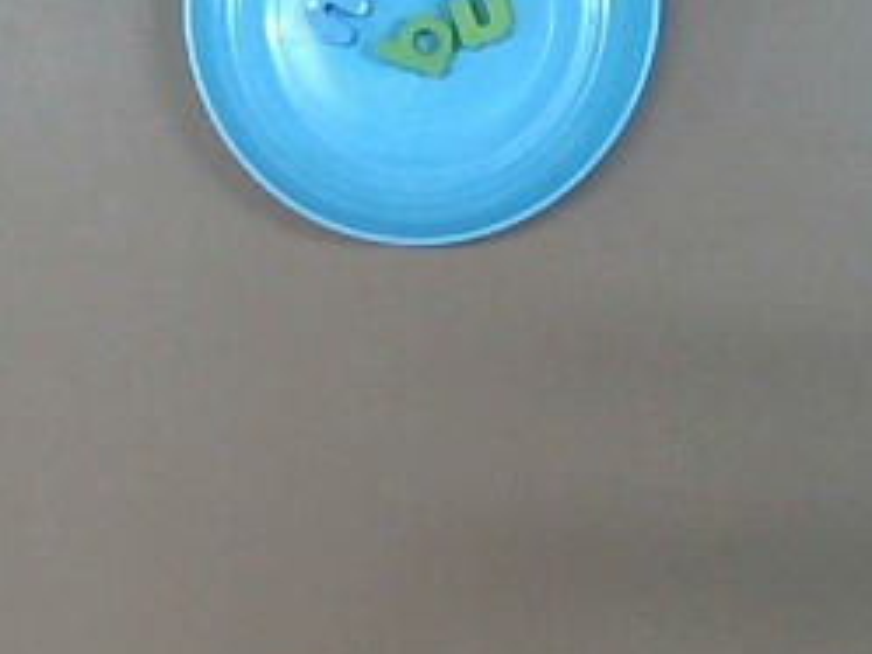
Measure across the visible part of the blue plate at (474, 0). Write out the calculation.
True span ≈ 19.9 cm
Opposite edges: (187, 0), (660, 0)
Span in pixels = 660 - 187 = 473 px
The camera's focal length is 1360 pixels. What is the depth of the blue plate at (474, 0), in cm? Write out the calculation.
Depth = focal length × true span / span in pixels = 1360 × 19.9 / 473 = 57.2 cm
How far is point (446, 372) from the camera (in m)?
0.623
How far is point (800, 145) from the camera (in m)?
0.599
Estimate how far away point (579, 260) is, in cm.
61.2
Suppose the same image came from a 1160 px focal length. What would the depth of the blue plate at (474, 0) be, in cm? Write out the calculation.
Depth = focal length × true span / span in pixels = 1160 × 19.9 / 473 = 48.8 cm
